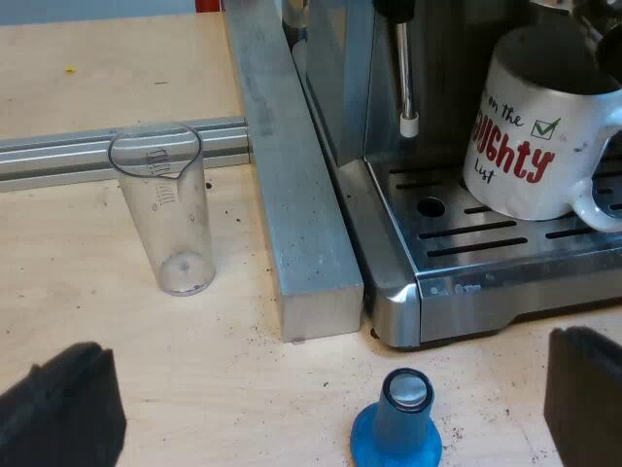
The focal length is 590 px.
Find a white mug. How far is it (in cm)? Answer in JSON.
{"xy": [549, 116], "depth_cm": 32.1}
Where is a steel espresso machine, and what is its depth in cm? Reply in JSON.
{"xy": [392, 72], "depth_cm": 37.6}
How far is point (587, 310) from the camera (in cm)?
39.8
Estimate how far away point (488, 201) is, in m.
0.38
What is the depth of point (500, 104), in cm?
33.9
